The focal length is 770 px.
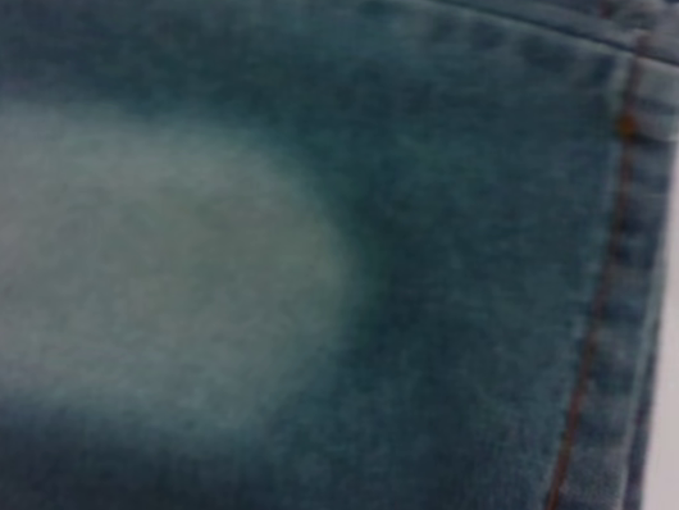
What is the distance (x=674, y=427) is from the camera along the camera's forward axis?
199mm

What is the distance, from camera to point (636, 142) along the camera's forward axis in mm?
208

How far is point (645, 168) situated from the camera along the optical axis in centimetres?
20.8

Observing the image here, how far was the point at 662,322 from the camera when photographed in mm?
205

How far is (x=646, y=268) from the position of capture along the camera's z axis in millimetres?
204

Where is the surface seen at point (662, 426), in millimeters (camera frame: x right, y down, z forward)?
(81, 43, 199)

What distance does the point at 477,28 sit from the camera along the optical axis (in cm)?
20.6

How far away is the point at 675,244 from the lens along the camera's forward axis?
21.1 cm

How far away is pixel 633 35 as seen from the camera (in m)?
0.196

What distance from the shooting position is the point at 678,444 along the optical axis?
19.7 cm
